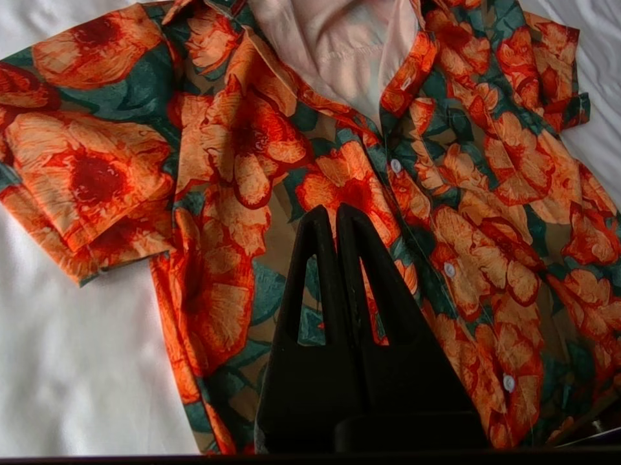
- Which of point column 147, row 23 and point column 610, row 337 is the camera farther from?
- Point column 610, row 337.
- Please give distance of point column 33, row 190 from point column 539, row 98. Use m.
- 0.491 m.
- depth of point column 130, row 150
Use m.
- 0.284 m.
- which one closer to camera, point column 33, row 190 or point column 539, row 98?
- Point column 33, row 190.
